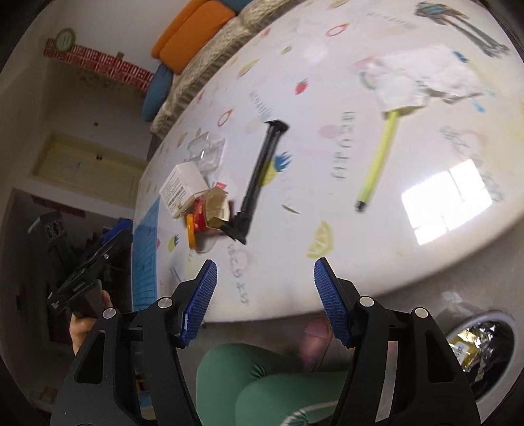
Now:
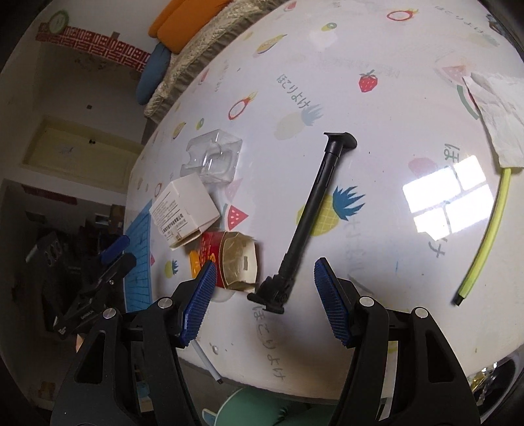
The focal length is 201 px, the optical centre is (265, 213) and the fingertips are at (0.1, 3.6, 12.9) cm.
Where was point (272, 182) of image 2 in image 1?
[241, 161]
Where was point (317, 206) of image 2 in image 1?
[262, 166]
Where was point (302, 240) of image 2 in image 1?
[254, 188]
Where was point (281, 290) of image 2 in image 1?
[242, 222]
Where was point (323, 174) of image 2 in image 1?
[265, 147]
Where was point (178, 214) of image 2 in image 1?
[180, 187]
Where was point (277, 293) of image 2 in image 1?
[239, 223]
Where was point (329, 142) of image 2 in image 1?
[270, 127]
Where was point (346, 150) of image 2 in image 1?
[282, 132]
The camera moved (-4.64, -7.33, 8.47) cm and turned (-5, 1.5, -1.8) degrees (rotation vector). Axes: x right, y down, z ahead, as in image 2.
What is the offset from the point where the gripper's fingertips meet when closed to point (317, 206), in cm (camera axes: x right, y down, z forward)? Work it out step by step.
Match in image 1: (262, 166)
Lens distortion: small
With the camera's turn undone = (262, 166) rotated by (5, -1.5, 1.8) degrees = (258, 147)
Shift in x = 258 - 317 = -59 px
Pixels from centre = 258 - 265 = -7 px
Depth = (focal length · move right - pixels from centre · move ahead) / shift = (201 · (-4.64) - (-7) · 8.47) / (-59) = (-932.64 - (-59.29)) / (-59) = -873.35 / (-59) = 14.8 cm
Right of the camera ≈ 4.0 cm
Down from the camera ≈ -0.5 cm
Offset = (right, down, depth) - fingertips = (4.0, -0.5, 14.8) - (0.1, 3.6, 12.9) = (3.9, -4.1, 1.9) cm
Between the fingers? no
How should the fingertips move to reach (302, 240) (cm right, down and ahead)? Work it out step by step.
Match in image 1: (254, 188)
Lens distortion: small
With the camera's turn undone = (254, 188) rotated by (5, -1.5, 1.8) degrees = (250, 169)
Shift in y = 169 - 240 = -71 px
Pixels from centre = 169 - 213 = -44 px
Depth = (focal length · move down - pixels from centre · move ahead) / shift = (201 · (-7.33) - (-44) · 8.47) / (-71) = (-1473.33 - (-372.68)) / (-71) = -1100.65 / (-71) = 15.5 cm
Right of the camera = (x - centre x) · depth / focal length = (302 - 265) · 15.5 / 201 = 2.9 cm
Down from the camera = (y - centre y) · depth / focal length = (240 - 213) · 15.5 / 201 = 2.1 cm
Offset = (right, down, depth) - fingertips = (2.9, 2.1, 15.5) - (0.1, 3.6, 12.9) = (2.8, -1.5, 2.6) cm
Between the fingers? no
